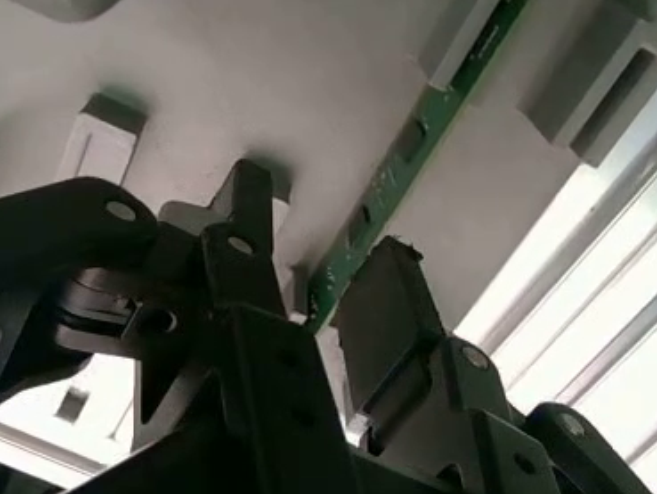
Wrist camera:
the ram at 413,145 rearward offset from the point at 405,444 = 7.8 centimeters.
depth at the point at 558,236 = 23.4 centimeters.
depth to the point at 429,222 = 22.0 centimeters.
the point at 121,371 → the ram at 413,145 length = 14.0 centimeters.
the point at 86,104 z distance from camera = 19.8 centimeters.
